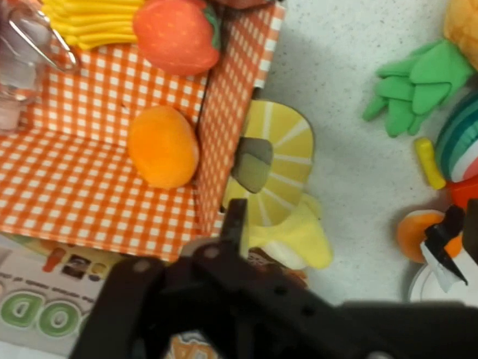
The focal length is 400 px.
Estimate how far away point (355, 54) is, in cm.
30.7
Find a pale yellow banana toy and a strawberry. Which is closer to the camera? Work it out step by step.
Pale yellow banana toy: pixel (304, 236), depth ≈ 31.3 cm
Strawberry: pixel (176, 33), depth ≈ 23.4 cm
Comparison: 23.4 < 31.3
Closer: strawberry
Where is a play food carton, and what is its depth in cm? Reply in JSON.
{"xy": [17, 288], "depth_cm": 22.7}
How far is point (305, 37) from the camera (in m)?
0.298
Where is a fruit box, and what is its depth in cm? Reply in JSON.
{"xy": [241, 58], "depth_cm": 23.6}
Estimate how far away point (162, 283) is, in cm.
10.8
